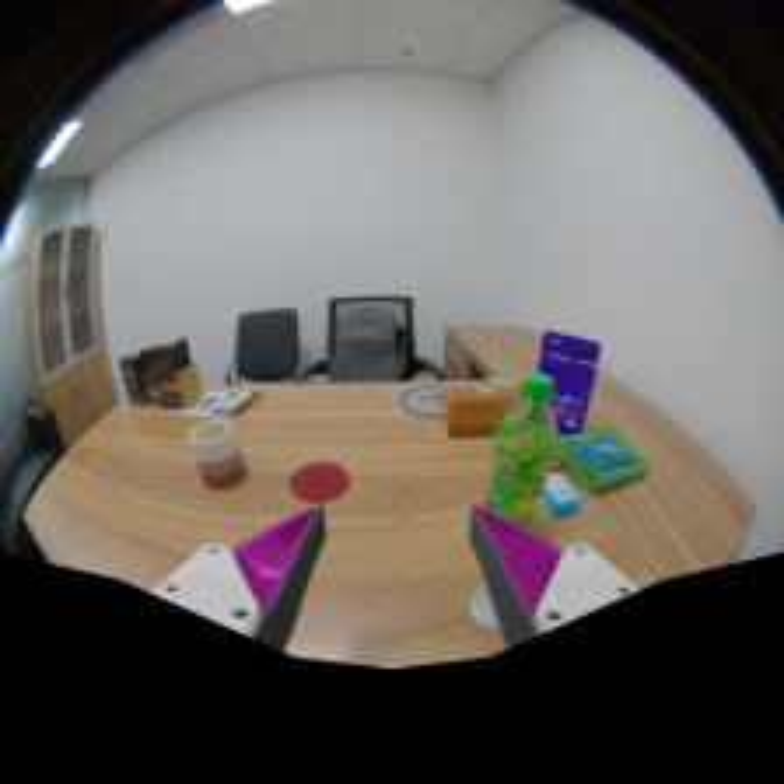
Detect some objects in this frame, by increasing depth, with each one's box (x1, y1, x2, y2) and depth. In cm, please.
- green plastic bottle: [486, 374, 556, 525], 24.3 cm
- blue and white box: [542, 472, 581, 514], 35.6 cm
- green cloth: [560, 427, 648, 494], 35.8 cm
- ceramic cup: [189, 420, 248, 490], 37.5 cm
- red round coaster: [290, 462, 350, 500], 42.2 cm
- purple pouch: [539, 332, 602, 434], 48.4 cm
- brown wooden box: [441, 385, 518, 438], 51.4 cm
- black and brown box: [140, 340, 192, 374], 57.6 cm
- black and brown box: [144, 364, 203, 410], 60.3 cm
- booklet: [182, 392, 259, 416], 65.5 cm
- black office chair: [294, 298, 444, 382], 128.8 cm
- black office chair: [220, 308, 304, 385], 152.4 cm

